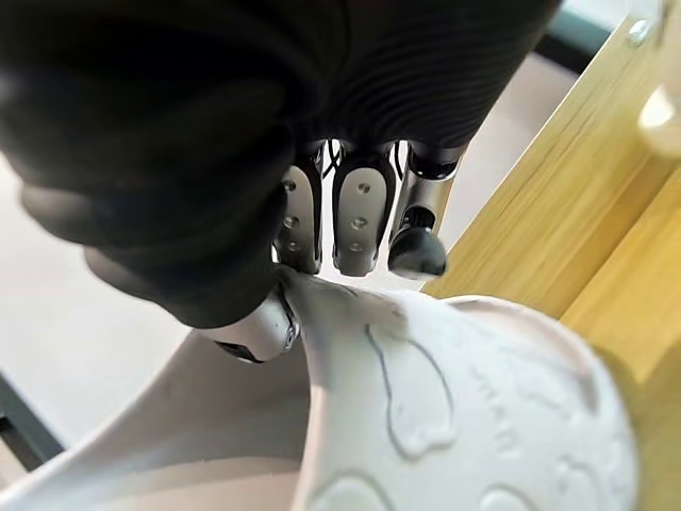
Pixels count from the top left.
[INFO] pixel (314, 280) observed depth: 4.4 in
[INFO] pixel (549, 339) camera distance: 5.0 in
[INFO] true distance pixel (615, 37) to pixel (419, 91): 9.1 in
